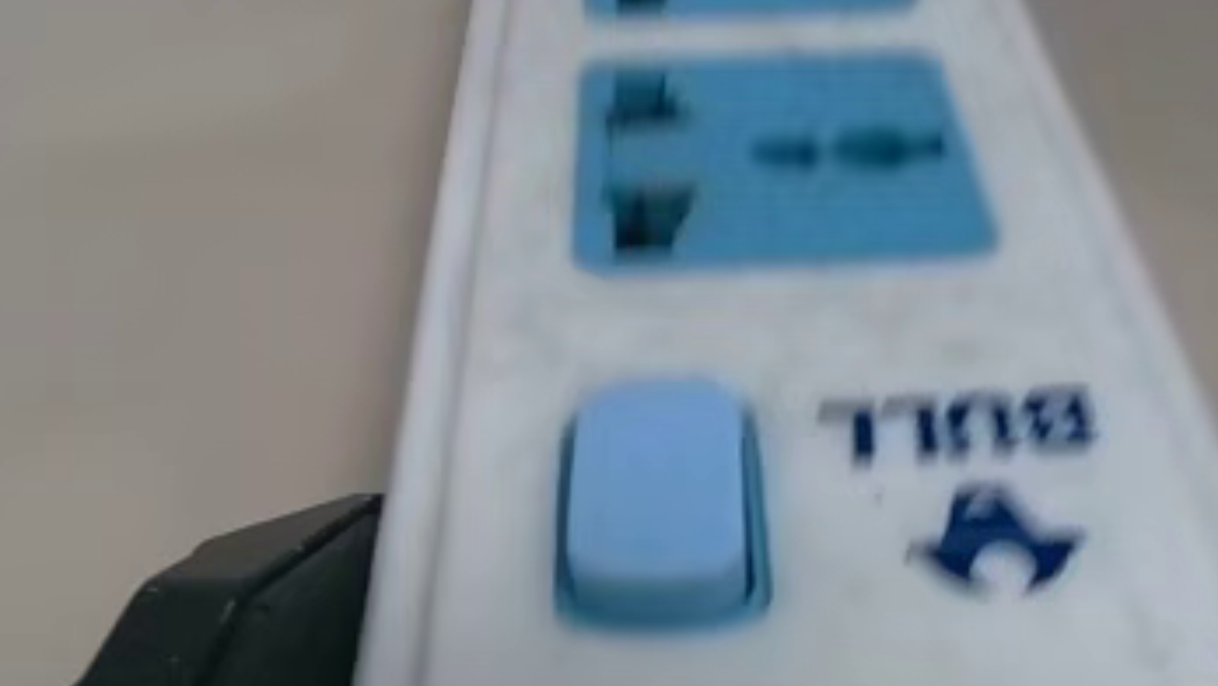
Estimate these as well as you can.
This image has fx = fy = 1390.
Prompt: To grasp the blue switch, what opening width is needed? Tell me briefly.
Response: Edge to edge, the blue switch spans 1.2 cm.

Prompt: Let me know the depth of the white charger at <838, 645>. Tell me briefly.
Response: The white charger at <838, 645> has a depth from the camera of 8.3 cm.

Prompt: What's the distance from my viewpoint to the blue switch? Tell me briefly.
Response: In this image, the depth of the blue switch is roughly 8.4 cm.

